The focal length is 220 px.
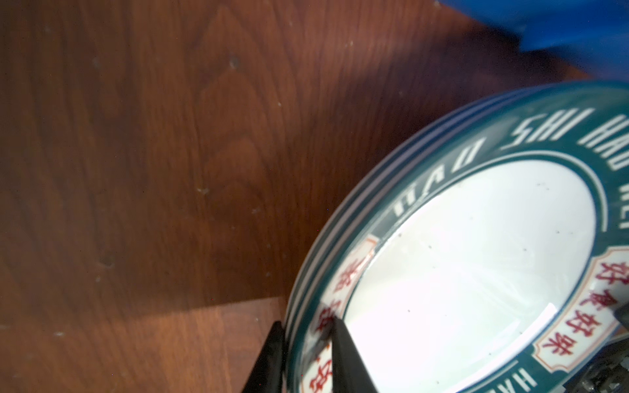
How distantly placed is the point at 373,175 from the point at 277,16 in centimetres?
5.5

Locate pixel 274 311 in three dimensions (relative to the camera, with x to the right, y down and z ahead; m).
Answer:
(-0.017, 0.049, 0.109)

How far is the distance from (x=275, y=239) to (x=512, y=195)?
10.4 cm

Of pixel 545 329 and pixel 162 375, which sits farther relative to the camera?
pixel 545 329

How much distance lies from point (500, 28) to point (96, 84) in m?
0.136

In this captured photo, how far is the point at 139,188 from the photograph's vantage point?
0.241 ft

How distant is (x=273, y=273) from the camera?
0.100 meters

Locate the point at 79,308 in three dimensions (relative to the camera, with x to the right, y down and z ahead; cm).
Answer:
(-8.7, 3.7, 8.4)

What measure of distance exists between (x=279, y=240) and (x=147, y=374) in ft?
0.289

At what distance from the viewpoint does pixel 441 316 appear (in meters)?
0.121

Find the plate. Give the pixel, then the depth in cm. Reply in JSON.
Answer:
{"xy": [460, 271], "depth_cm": 11.1}

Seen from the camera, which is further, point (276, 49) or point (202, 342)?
point (202, 342)

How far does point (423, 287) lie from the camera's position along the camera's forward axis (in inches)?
4.24

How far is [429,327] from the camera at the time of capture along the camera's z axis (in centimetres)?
12.3

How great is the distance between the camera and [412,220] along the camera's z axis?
0.289 ft

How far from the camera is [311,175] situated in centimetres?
8.7

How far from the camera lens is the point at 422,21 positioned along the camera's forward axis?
0.249ft

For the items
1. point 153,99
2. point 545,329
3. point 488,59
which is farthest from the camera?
point 545,329
